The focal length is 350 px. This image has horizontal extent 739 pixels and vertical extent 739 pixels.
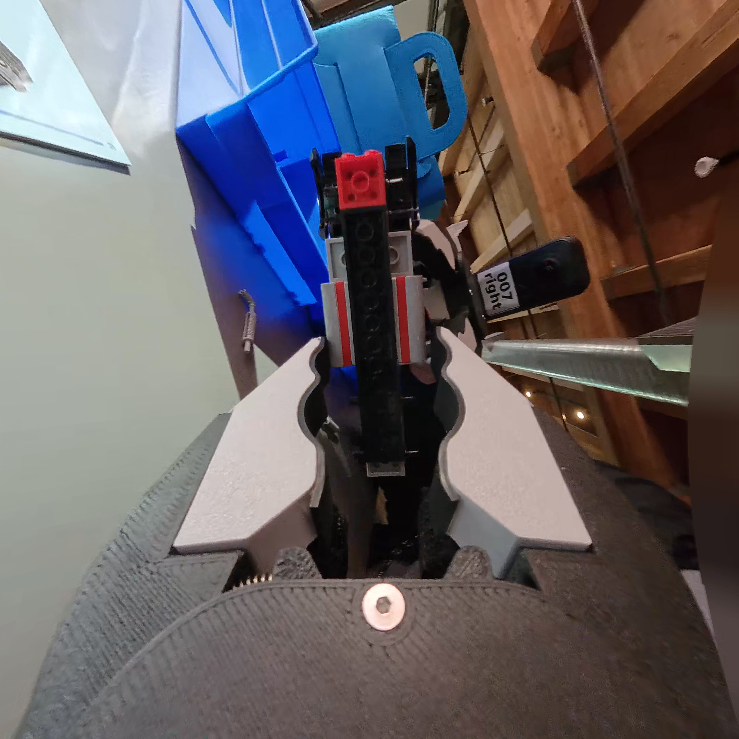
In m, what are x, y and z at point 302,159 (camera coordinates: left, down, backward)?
(0.095, -0.303, -0.507)

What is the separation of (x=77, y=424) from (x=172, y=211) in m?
0.137

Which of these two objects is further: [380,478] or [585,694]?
[380,478]

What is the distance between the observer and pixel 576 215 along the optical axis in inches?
139.49

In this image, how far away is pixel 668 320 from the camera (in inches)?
98.81

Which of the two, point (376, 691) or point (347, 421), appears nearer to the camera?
point (376, 691)

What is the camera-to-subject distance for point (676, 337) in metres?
1.855

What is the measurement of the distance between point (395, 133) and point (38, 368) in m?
0.642

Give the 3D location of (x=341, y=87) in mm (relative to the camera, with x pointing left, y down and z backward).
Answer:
(44, -467, -580)

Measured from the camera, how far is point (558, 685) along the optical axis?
0.137 ft

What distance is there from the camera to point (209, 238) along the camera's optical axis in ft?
0.728

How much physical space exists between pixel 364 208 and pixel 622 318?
173.51 inches

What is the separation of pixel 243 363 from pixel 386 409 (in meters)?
0.112

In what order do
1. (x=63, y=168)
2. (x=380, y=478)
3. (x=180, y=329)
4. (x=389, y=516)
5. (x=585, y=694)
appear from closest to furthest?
(x=585, y=694)
(x=63, y=168)
(x=180, y=329)
(x=389, y=516)
(x=380, y=478)

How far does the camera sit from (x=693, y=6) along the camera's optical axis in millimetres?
2194

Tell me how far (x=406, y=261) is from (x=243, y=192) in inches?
7.42

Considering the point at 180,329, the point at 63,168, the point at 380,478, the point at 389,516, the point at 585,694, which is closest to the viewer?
the point at 585,694

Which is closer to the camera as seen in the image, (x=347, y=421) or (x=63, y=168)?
(x=63, y=168)

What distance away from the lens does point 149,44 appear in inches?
9.34

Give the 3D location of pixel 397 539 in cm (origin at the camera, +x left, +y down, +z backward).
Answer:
(-3.0, 17.1, -34.6)

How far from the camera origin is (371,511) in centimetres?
39.9

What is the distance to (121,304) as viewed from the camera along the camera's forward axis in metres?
0.130

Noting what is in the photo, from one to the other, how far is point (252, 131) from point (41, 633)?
0.819 feet
